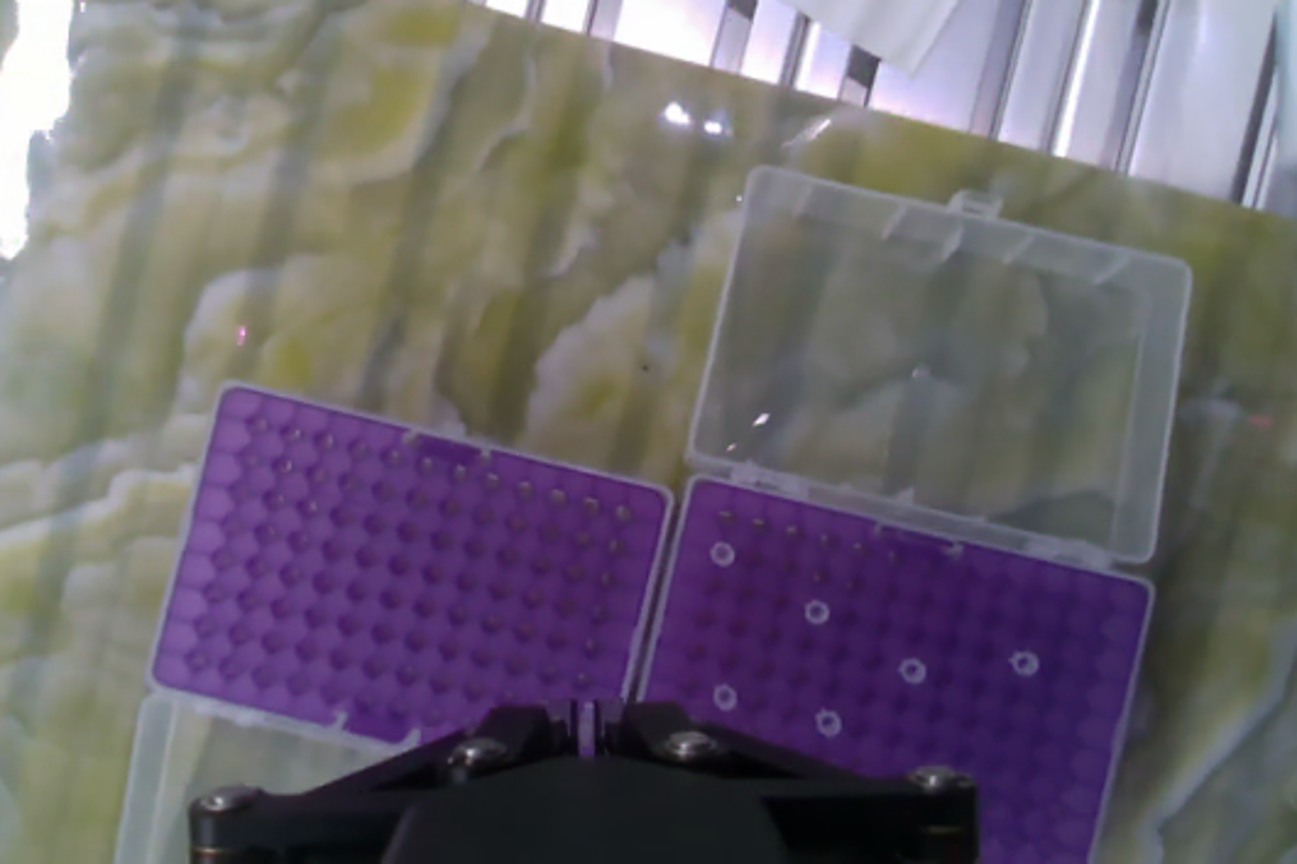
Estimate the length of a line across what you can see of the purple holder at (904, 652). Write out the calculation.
Real size: about 12.0 cm
Edge pixels: (659, 627), (1121, 735)
Apparent size = sqrt((1121 - 659)^2 + (735 - 627)^2) = 474 px
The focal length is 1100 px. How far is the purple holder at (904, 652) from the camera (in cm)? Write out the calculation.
Depth = focal length * real size / apparent size = 1100 * 12.0 / 474 = 27.8 cm
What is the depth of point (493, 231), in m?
0.332
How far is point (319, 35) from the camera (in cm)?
33.2
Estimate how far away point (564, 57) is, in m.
0.332
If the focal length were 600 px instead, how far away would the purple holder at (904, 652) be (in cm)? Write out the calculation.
Depth = focal length * real size / apparent size = 600 * 12.0 / 474 = 15.2 cm
